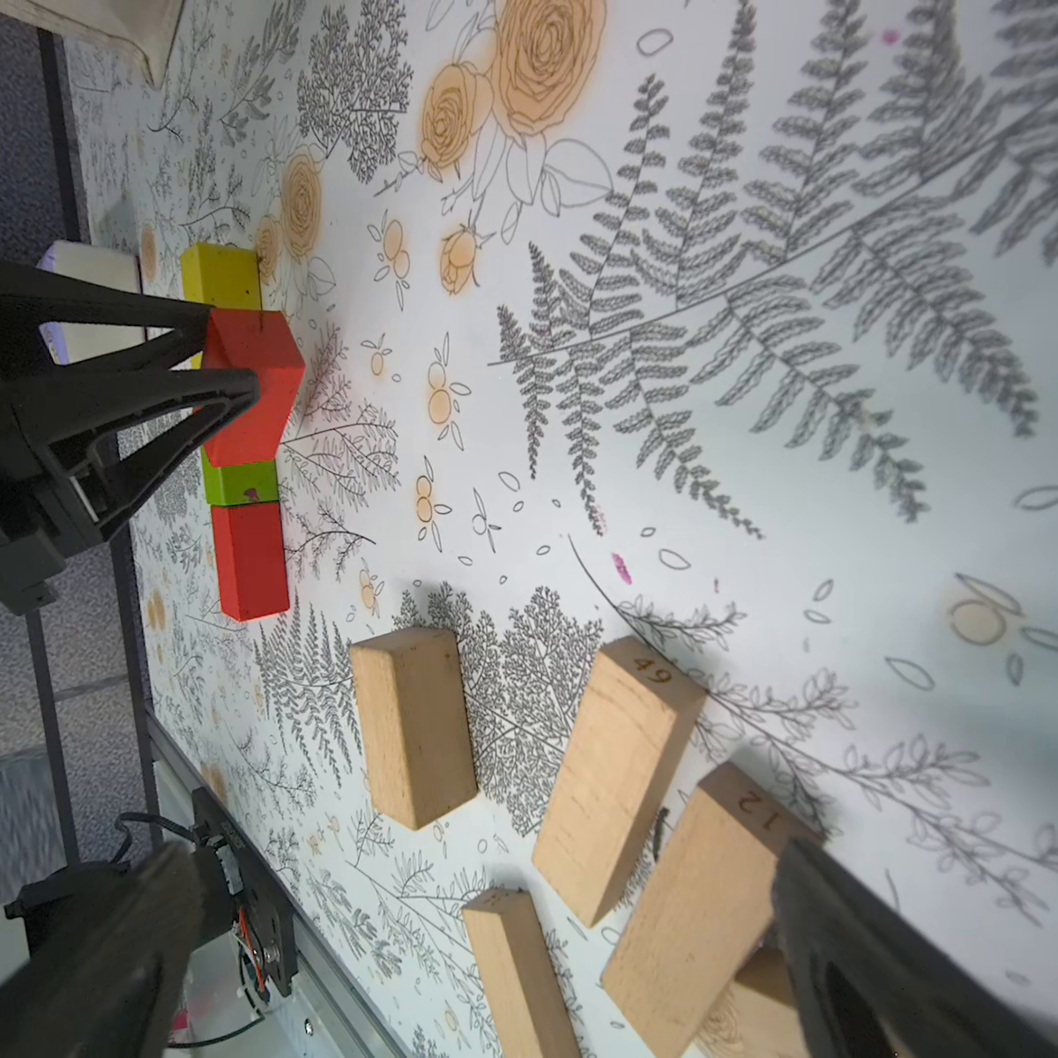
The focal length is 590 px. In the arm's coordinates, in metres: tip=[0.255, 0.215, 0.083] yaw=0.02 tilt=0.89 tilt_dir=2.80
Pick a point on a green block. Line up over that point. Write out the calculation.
Green block: pixel (236, 487)
Spot straight below the gripper: (710, 724)
Offset right in the image: about -0.253 m
Offset up in the image: about 0.031 m
Image right, in the arm's axes = (cos(yaw), sin(yaw)) = (cos(0.02), sin(0.02)) = (1.000, 0.020)
Image up, in the arm's axes = (-sin(yaw), cos(yaw)) = (-0.020, 1.000)
Move = offset right * image right + offset up * image up = -0.253 * (1.000, 0.020) + 0.031 * (-0.020, 1.000) = (-0.254, 0.026) m
Target = tip + move = (0.255, 0.215) + (-0.254, 0.026) = (0.001, 0.241) m
Length of the move = sqrt((-0.254)^2 + 0.026^2) = 0.255 m
Lined up already (within 0.02 m)? 0.255 >= 0.02, so no
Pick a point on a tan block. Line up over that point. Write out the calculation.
Tan block: pixel (642, 703)
Spot straight below the gripper: (710, 724)
Offset right in the image: about -0.011 m
Offset up in the image: about 0.004 m
Image right, in the arm's axes = (cos(yaw), sin(yaw)) = (cos(0.02), sin(0.02)) = (1.000, 0.020)
Image up, in the arm's axes = (-sin(yaw), cos(yaw)) = (-0.020, 1.000)
Move = offset right * image right + offset up * image up = -0.011 * (1.000, 0.020) + 0.004 * (-0.020, 1.000) = (-0.011, 0.004) m
Target = tip + move = (0.255, 0.215) + (-0.011, 0.004) = (0.244, 0.219) m
Length of the move = sqrt((-0.011)^2 + 0.004^2) = 0.012 m
Lined up already (within 0.02 m)? 0.012 < 0.02, so yes
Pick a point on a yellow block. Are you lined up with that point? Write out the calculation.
Yellow block: pixel (219, 270)
Spot straight below the gripper: (710, 724)
Offset right in the image: about -0.255 m
Offset up in the image: about 0.132 m
Image right, in the arm's axes = (cos(yaw), sin(yaw)) = (cos(0.02), sin(0.02)) = (1.000, 0.020)
Image up, in the arm's axes = (-sin(yaw), cos(yaw)) = (-0.020, 1.000)
Move = offset right * image right + offset up * image up = -0.255 * (1.000, 0.020) + 0.132 * (-0.020, 1.000) = (-0.258, 0.127) m
Target = tip + move = (0.255, 0.215) + (-0.258, 0.127) = (-0.003, 0.342) m
Length of the move = sqrt((-0.258)^2 + 0.127^2) = 0.288 m
Lined up (within 0.02 m)? 0.288 >= 0.02, so no
